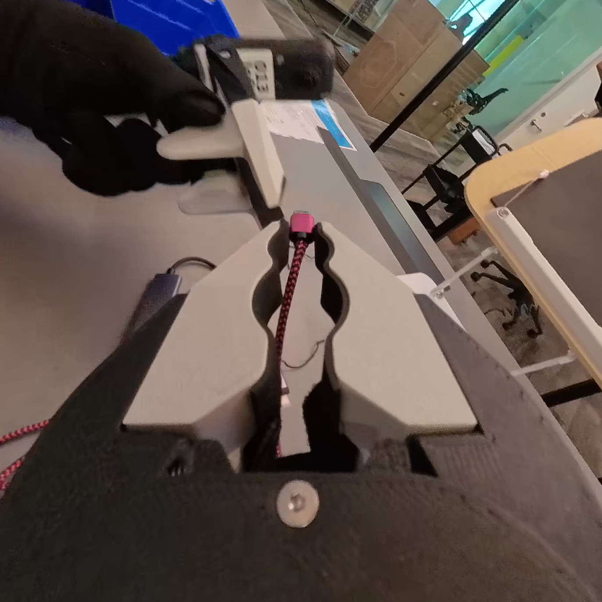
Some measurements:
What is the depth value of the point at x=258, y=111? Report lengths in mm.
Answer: It's 180 mm away.
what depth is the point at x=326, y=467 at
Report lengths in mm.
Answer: Maybe 285 mm.
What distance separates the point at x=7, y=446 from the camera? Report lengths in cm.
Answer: It's about 20.1 cm away.
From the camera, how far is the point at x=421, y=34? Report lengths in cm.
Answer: That's 274.1 cm.
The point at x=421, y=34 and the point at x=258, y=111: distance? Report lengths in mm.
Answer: Approximately 3535 mm.
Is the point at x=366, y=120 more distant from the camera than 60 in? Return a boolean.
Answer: true
